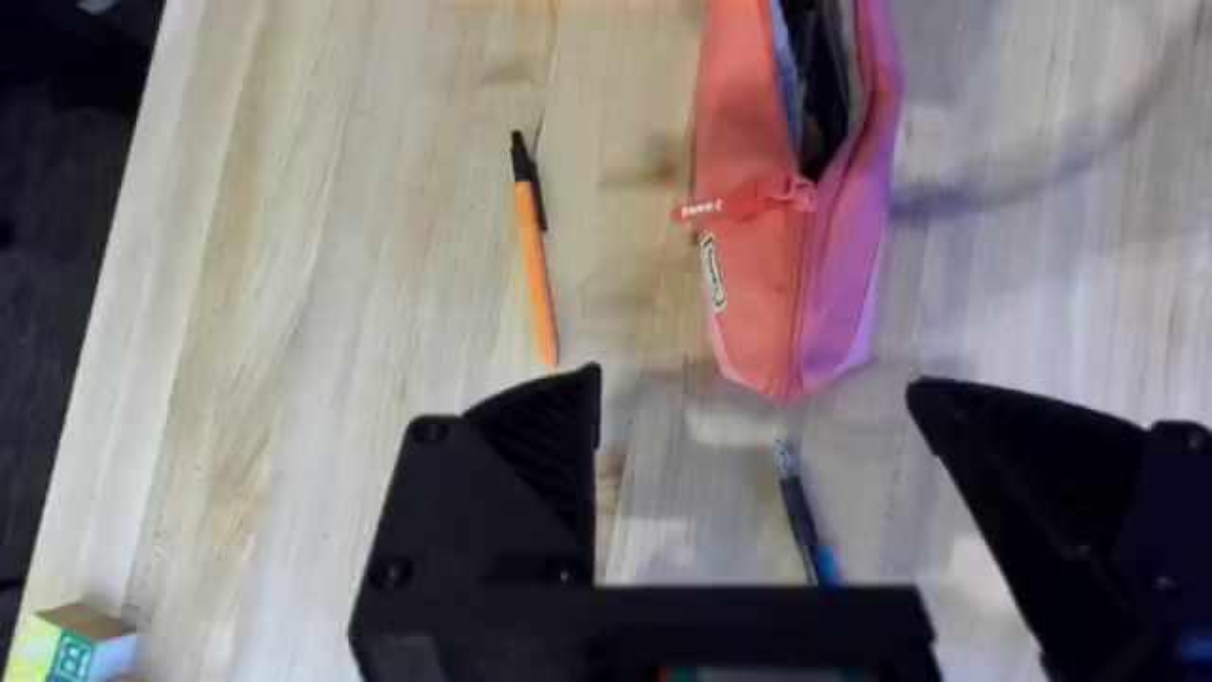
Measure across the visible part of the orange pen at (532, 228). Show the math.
Real size ≈ 14.4 cm
Edges: (523, 134), (545, 364)
Apparent size = √((545 - 523)² + (364 - 134)²) = 231 px
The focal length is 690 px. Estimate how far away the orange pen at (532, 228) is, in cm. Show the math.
Distance = focal length · real size / apparent size = 690 · 14.4 / 231 = 43.0 cm
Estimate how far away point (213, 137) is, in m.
0.486
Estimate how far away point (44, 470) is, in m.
1.575
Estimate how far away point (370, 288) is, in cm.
44.0
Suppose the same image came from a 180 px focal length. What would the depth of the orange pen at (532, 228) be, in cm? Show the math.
Distance = focal length · real size / apparent size = 180 · 14.4 / 231 = 11.2 cm
